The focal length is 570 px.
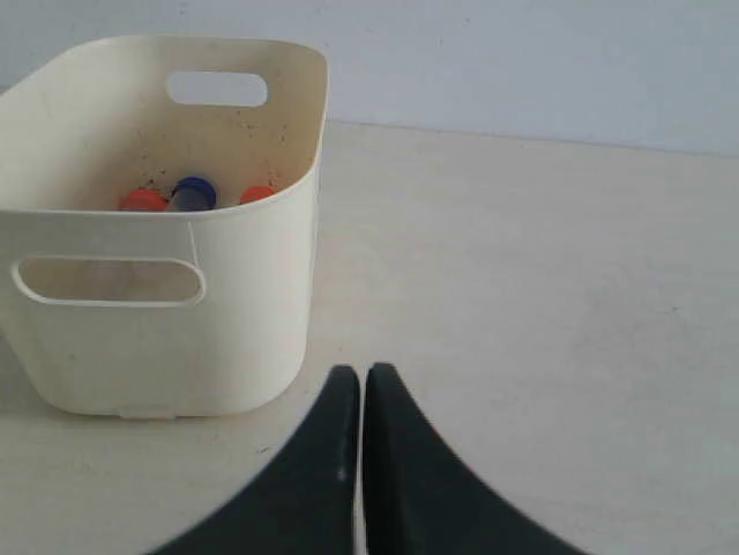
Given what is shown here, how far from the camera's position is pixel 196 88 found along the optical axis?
0.665 metres

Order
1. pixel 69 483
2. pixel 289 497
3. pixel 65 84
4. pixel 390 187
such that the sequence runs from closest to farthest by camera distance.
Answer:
1. pixel 289 497
2. pixel 69 483
3. pixel 65 84
4. pixel 390 187

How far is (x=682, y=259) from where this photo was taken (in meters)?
0.459

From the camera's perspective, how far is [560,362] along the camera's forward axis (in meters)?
0.362

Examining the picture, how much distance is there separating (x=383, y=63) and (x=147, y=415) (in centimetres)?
44.0

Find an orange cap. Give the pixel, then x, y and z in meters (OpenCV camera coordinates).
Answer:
(144, 200), at (-0.180, -0.040, 0.461)

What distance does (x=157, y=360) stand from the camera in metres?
0.305

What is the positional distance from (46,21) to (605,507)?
2.325 ft

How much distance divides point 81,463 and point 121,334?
7.0 cm

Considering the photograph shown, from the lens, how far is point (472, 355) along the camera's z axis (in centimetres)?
36.3

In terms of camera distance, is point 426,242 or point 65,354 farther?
point 426,242

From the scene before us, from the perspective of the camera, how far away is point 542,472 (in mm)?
300

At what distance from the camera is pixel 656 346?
37.8cm

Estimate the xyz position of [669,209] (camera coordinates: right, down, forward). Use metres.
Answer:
(0.273, -0.037, 0.521)

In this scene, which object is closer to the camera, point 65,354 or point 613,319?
point 65,354

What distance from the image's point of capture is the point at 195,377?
0.316 m

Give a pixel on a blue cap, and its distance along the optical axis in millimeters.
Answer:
[196, 185], 472 millimeters

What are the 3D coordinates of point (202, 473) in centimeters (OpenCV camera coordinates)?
(-8.4, 11.3, 29.2)

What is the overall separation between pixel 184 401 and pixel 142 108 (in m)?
0.244
